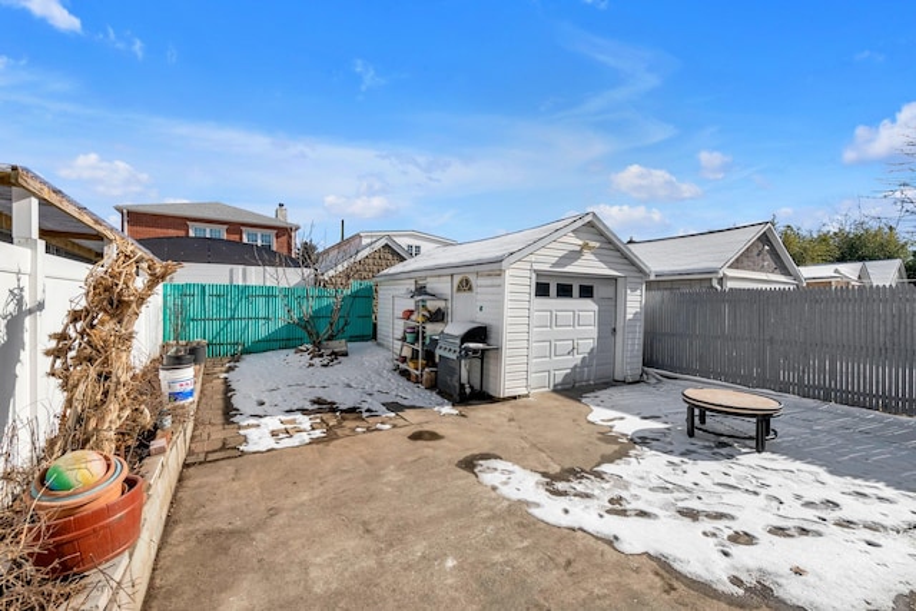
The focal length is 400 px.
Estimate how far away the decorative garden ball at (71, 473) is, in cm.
212.7
